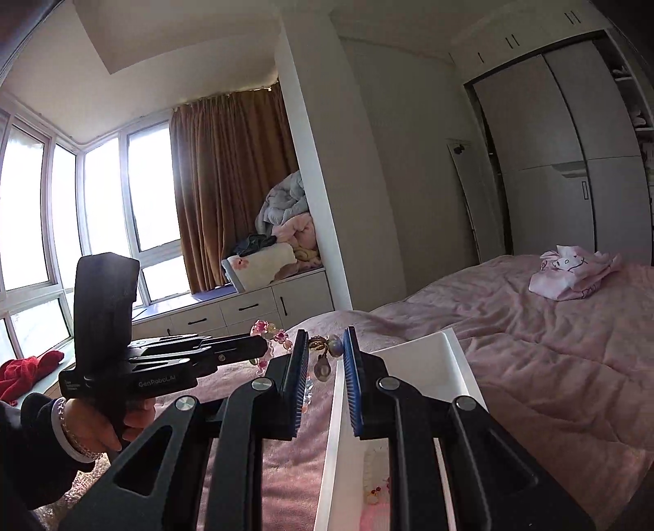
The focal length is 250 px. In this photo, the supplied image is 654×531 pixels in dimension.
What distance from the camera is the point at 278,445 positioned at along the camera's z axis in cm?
35.1

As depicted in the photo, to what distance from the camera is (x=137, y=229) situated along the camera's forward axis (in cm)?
171.3

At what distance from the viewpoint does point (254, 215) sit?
1.964m

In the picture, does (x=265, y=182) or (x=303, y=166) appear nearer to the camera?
(x=303, y=166)

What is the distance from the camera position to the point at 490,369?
0.368 meters

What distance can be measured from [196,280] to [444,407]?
2.079 m

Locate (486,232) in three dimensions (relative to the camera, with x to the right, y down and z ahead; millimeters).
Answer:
(1363, -335, 1821)

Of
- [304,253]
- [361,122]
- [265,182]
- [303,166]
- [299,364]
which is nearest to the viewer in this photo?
[299,364]

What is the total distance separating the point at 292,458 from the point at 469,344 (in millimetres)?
420

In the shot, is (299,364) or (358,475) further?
(358,475)

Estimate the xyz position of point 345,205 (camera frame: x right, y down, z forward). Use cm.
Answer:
(10.1, -35.7, 132.6)

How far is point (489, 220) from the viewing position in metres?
1.847

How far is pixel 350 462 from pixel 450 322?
47.7cm

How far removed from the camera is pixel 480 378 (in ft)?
1.175

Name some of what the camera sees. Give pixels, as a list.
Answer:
- pastel bracelet (270, 331)

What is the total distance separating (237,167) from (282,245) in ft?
2.816

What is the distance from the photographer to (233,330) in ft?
4.931

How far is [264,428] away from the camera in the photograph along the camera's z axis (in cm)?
6.4
